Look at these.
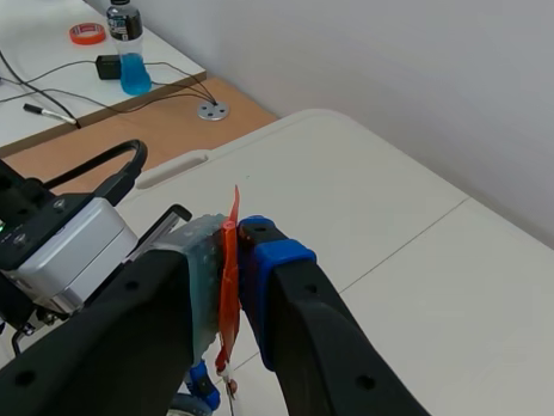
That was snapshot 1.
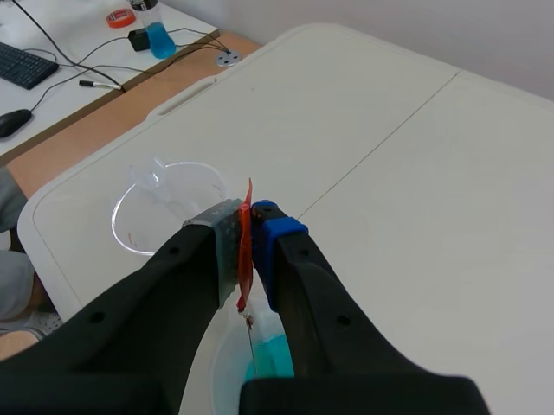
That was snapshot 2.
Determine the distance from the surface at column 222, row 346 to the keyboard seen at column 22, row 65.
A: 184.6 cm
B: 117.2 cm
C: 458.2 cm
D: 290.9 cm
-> B: 117.2 cm
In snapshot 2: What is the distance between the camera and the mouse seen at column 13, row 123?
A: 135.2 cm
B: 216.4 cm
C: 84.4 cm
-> C: 84.4 cm
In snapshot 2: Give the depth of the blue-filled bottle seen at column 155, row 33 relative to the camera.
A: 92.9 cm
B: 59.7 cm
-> A: 92.9 cm
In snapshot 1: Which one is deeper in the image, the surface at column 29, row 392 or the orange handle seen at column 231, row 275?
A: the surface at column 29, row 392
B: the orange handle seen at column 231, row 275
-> B: the orange handle seen at column 231, row 275
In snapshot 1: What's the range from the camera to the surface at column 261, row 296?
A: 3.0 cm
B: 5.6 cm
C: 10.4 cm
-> C: 10.4 cm
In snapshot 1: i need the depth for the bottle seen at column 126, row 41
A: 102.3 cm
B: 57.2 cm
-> A: 102.3 cm
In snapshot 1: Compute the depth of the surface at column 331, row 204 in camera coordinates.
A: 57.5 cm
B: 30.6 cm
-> A: 57.5 cm
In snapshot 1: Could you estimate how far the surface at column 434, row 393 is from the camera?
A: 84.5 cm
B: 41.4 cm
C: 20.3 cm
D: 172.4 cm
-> B: 41.4 cm
